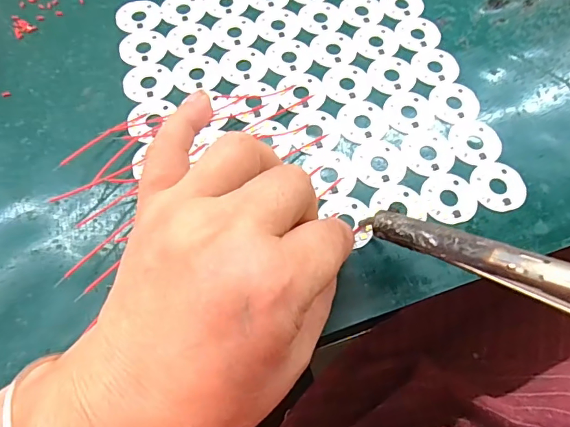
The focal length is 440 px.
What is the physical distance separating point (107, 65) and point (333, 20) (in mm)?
156

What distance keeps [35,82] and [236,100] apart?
12.9 cm

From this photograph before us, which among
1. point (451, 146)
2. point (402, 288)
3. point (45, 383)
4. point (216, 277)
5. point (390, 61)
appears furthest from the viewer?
point (390, 61)

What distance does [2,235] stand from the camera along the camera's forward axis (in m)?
0.239

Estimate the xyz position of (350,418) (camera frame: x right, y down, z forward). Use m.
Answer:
(0.047, 0.146, 0.321)

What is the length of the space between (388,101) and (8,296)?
23.6 cm

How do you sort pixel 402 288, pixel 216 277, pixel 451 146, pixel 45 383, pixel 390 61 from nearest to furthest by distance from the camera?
pixel 216 277 < pixel 45 383 < pixel 402 288 < pixel 451 146 < pixel 390 61

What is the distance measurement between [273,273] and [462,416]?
8.94 inches

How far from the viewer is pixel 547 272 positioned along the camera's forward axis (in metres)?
0.159

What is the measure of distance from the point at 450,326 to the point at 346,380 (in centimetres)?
9.5

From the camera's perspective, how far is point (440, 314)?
36.4cm

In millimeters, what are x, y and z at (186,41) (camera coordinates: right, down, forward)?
(-66, -117, 295)

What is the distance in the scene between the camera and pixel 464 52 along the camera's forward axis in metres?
0.292

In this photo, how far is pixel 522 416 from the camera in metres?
0.285

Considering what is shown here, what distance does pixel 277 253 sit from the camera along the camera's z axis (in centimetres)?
15.6

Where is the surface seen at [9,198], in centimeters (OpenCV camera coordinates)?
(-15.1, -0.8, 24.8)

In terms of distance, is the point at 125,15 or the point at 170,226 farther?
the point at 125,15

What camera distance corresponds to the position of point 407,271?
23.1cm

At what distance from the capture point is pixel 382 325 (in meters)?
0.370

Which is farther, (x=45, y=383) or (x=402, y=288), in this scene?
(x=402, y=288)

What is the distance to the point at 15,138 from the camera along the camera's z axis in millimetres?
263

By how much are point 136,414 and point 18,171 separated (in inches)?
6.58

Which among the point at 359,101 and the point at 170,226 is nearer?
the point at 170,226
